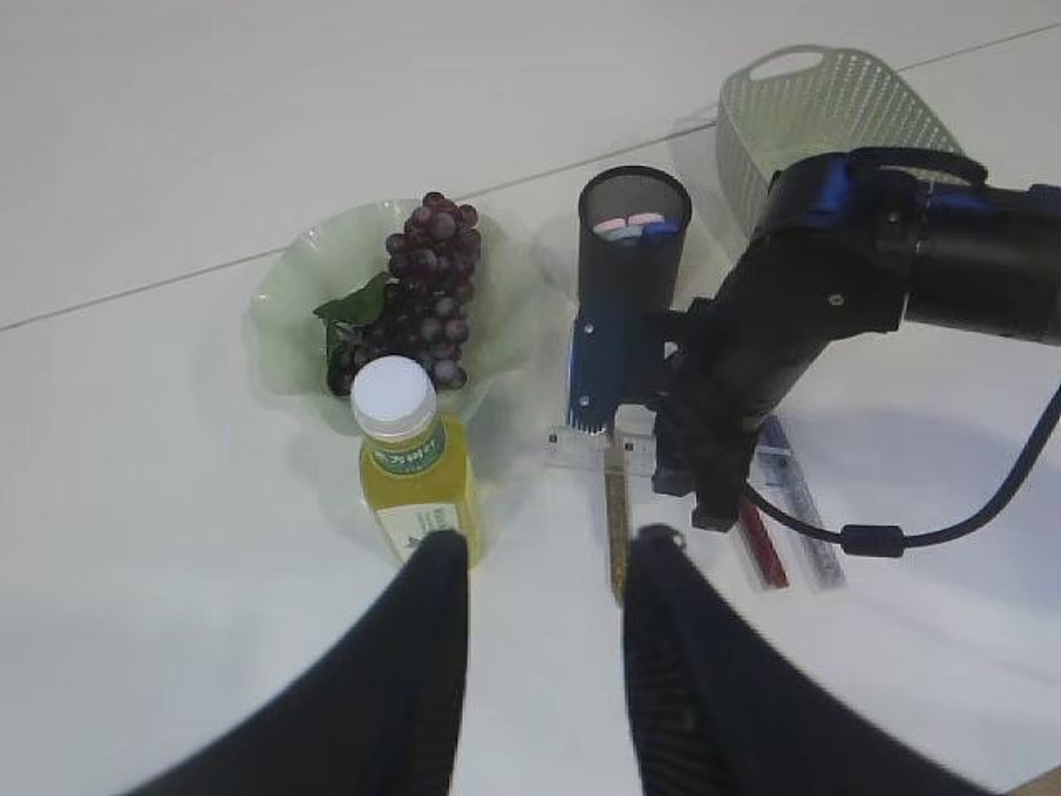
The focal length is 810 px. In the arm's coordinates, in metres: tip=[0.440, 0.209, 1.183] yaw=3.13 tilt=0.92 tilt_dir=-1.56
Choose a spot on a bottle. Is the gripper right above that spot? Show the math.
Bottle: at (418, 481)
Going straight down, the gripper lands: below the image
Gap right in the image ≈ -0.073 m
Gap up in the image ≈ 0.144 m
Image right, in the arm's axes = (cos(yaw), sin(yaw)) = (cos(3.13), sin(3.13)) = (-1.000, 0.012)
Image up, in the arm's axes = (-sin(yaw), cos(yaw)) = (-0.012, -1.000)
Move = gap right * image right + gap up * image up = -0.073 * (-1.000, 0.012) + 0.144 * (-0.012, -1.000) = (0.071, -0.145) m
Goal = tip + move = (0.440, 0.209) + (0.071, -0.145) = (0.511, 0.064) m
Distance to move = sqrt(0.071^2 + (-0.145)^2) = 0.161 m
Lined up (within 0.02 m)? 0.161 >= 0.02, so no
